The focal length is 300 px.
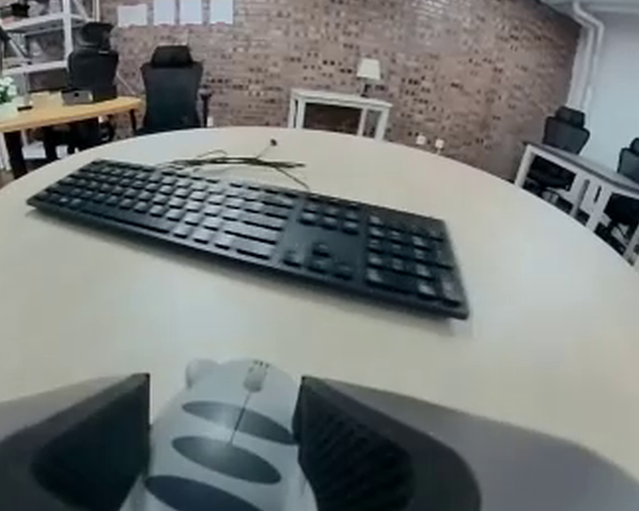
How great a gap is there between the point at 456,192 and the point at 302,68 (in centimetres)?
286.7

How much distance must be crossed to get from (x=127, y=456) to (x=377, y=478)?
70 millimetres

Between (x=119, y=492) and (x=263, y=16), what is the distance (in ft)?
11.089

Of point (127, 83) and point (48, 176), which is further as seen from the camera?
point (127, 83)

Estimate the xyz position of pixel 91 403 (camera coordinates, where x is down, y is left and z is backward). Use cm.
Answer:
(4.0, 5.5, -5.6)

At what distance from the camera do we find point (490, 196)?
58.1cm

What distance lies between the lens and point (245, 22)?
94.42 inches

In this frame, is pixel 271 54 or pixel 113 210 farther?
pixel 271 54

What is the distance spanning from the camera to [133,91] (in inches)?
96.85

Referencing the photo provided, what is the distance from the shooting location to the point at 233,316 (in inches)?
7.57

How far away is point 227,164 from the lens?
0.450 meters

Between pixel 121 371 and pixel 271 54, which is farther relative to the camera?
pixel 271 54

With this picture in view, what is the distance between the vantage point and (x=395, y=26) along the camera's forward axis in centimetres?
271.0

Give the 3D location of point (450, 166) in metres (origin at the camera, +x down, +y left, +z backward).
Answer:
(-0.207, -0.324, -0.722)

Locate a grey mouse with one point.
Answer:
(219, 496)

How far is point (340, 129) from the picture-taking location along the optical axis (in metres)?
3.153

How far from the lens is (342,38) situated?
8.799 feet

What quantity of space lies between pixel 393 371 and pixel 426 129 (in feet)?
12.230
